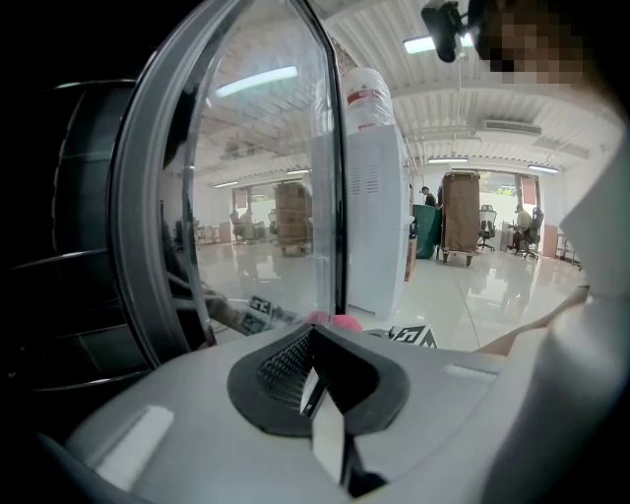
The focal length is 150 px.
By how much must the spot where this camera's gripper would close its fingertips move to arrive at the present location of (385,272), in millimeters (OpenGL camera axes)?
(295, -30, -484)

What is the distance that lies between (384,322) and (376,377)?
693 mm

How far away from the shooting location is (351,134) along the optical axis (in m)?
0.572

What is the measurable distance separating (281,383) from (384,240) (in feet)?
2.006

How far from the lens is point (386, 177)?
532mm

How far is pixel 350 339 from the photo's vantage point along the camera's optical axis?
0.267ft

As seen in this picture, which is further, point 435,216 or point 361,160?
point 435,216

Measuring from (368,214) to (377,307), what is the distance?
1.399ft

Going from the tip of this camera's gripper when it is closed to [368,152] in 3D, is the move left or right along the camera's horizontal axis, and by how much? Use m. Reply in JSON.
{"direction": "right", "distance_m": 0.227}

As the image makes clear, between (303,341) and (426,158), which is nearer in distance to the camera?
(303,341)

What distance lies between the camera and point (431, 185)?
3462mm

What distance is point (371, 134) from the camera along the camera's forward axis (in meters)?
0.522

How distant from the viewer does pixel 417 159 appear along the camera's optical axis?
3.462 m

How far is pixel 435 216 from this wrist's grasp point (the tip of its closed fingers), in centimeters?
219.7

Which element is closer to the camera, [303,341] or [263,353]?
[263,353]

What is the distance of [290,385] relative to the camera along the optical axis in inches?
2.92

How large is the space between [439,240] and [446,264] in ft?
1.449

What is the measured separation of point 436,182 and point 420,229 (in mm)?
3277

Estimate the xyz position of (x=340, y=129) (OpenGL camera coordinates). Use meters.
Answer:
(0.067, 0.321, -0.318)

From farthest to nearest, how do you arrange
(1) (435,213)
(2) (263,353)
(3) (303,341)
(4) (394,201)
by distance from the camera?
(1) (435,213), (4) (394,201), (3) (303,341), (2) (263,353)

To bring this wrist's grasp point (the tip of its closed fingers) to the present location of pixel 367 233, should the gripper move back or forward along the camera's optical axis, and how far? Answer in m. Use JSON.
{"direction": "forward", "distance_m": 0.510}

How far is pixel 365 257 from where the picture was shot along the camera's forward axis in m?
0.639

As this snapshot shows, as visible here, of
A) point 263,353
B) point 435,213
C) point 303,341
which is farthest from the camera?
point 435,213

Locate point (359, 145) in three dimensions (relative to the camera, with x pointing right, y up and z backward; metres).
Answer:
(0.204, 0.482, -0.564)

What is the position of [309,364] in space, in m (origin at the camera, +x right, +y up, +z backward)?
(-0.003, -0.082, -0.094)

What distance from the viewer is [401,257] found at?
0.588m

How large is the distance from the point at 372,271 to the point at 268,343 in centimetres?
62.2
